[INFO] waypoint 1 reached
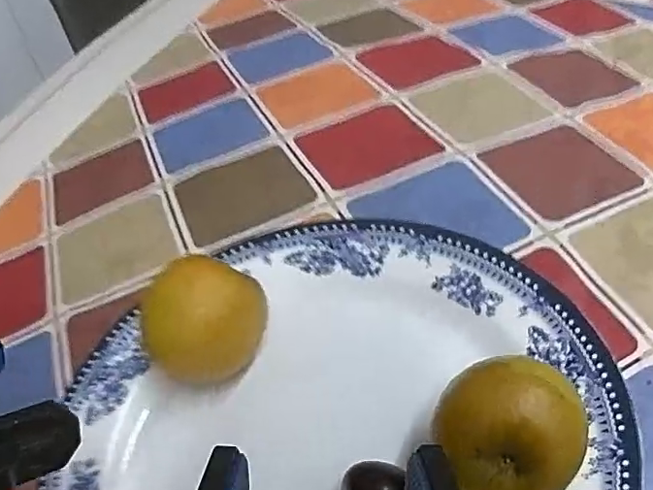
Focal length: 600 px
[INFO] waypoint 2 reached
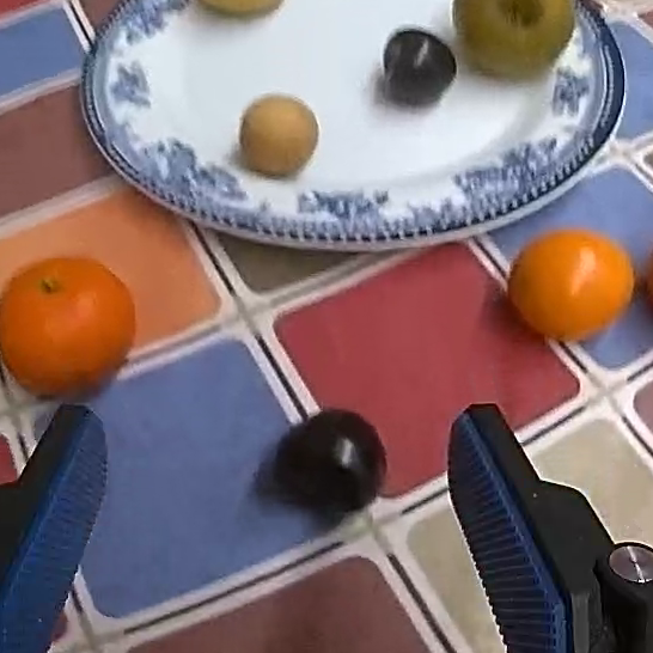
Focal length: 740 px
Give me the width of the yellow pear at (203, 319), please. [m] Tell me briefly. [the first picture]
Somewhere near 0.047 m.
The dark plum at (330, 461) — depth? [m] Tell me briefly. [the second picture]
Around 0.165 m.
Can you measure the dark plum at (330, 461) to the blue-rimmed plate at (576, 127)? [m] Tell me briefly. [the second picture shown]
0.152 m or so.
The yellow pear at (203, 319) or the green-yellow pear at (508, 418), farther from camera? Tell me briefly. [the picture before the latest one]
the yellow pear
